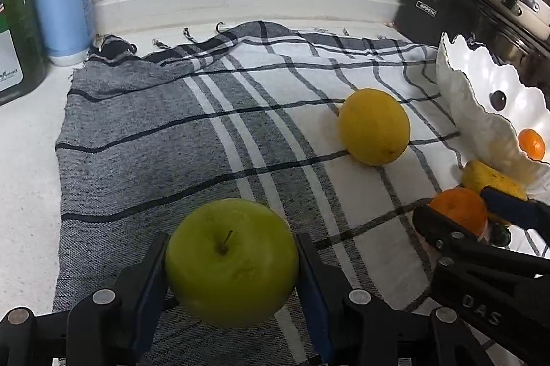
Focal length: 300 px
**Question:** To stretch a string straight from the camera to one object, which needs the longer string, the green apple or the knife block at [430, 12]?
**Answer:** the knife block

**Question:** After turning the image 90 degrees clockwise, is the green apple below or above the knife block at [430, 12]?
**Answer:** above

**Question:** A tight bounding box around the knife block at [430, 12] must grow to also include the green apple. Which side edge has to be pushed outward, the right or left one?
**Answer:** left

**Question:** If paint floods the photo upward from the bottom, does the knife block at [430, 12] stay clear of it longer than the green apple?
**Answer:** yes

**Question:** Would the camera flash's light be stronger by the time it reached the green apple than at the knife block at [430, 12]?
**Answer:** yes

